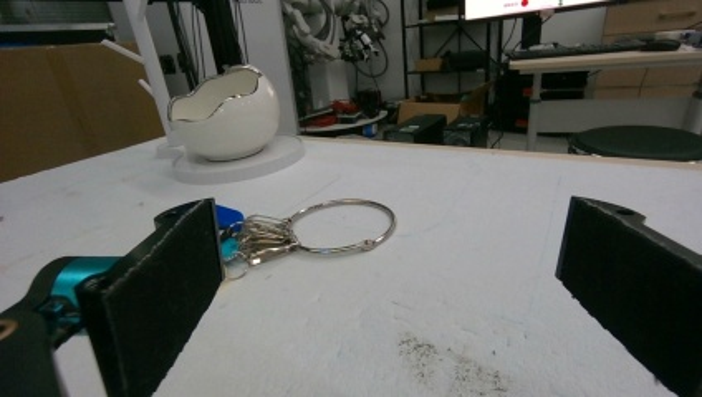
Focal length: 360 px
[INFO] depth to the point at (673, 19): 174.6 centimeters
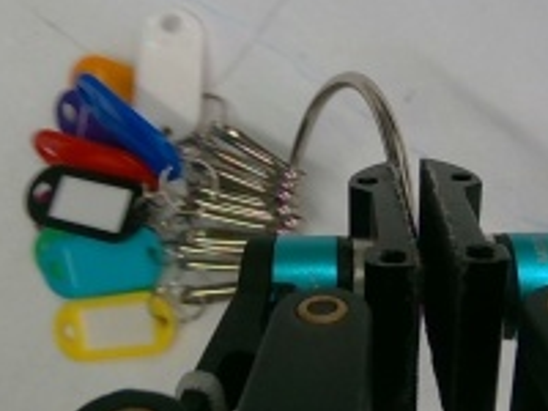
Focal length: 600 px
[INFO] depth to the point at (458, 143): 17.6 centimeters
